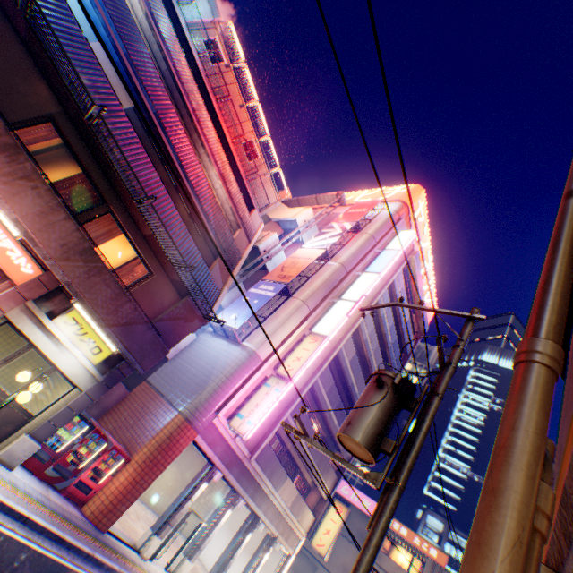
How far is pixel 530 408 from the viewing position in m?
1.48

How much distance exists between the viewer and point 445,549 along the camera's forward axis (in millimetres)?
44688

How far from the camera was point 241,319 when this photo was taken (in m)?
16.5

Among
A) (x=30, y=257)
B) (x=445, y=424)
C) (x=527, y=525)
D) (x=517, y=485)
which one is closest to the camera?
(x=527, y=525)

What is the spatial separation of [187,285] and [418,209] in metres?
24.4

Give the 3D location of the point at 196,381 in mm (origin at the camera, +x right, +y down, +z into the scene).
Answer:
(-4591, 4865, 14617)

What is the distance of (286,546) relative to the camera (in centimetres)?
1927

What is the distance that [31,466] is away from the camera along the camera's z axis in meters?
9.55

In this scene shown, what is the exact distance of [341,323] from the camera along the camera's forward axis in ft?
57.6

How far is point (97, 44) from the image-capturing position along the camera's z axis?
1075 centimetres

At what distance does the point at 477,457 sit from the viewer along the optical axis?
53188mm

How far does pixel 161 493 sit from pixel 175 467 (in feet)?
5.84

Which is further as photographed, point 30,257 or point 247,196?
point 247,196

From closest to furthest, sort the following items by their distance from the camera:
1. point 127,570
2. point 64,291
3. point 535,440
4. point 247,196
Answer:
point 535,440 → point 64,291 → point 127,570 → point 247,196

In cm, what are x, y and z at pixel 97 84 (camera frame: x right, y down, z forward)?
(-591, -630, 894)

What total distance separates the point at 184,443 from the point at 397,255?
61.2 ft

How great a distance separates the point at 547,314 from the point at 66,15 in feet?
43.5

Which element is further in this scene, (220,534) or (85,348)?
(220,534)

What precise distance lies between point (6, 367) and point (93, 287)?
5620mm

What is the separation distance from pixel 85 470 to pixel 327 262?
16910 mm

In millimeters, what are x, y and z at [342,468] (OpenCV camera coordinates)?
(4538, 14776, 23234)

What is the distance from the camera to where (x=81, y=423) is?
10.6m

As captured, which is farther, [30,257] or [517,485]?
[30,257]
